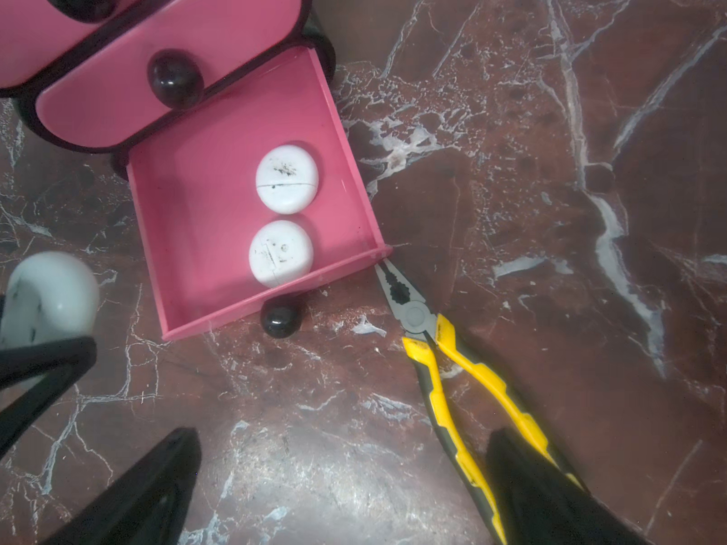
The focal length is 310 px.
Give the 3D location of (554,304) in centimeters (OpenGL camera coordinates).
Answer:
(12.8, -2.0, -21.8)

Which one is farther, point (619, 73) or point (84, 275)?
point (619, 73)

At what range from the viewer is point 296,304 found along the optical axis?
0.22m

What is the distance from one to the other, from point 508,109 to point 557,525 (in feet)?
0.81

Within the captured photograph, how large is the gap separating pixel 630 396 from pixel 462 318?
10.5cm

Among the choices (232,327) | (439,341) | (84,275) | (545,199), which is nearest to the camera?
(84,275)

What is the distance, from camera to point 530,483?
0.259ft

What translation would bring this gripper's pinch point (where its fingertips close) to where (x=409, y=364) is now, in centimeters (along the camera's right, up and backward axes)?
(3.9, -1.2, -12.9)

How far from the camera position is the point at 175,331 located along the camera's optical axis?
7.97 inches

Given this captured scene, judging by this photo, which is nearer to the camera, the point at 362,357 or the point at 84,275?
the point at 84,275

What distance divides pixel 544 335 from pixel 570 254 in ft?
0.18

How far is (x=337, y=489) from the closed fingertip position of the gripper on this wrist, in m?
0.16

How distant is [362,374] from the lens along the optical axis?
229 millimetres

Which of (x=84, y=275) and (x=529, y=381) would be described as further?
(x=529, y=381)

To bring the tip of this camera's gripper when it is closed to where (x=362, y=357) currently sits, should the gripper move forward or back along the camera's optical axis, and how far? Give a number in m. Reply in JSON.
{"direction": "forward", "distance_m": 0.135}

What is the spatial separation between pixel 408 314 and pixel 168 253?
0.20 metres

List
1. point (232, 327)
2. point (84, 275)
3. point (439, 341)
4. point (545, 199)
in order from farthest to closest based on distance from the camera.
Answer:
1. point (232, 327)
2. point (545, 199)
3. point (439, 341)
4. point (84, 275)

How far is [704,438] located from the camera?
19.7 cm

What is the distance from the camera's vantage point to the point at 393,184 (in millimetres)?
246

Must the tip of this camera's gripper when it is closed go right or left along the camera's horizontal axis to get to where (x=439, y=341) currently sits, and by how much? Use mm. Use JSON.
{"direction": "right", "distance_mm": 56}

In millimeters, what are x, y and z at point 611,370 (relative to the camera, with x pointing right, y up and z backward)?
(156, -58, -208)

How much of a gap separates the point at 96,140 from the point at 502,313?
0.30 m

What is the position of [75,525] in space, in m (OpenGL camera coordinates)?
(-0.057, -0.047, -0.057)

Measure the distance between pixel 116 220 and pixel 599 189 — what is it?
0.41m

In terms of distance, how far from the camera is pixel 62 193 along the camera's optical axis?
11.72 inches

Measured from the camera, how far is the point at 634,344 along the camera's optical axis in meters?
0.21

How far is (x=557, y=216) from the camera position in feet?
0.74
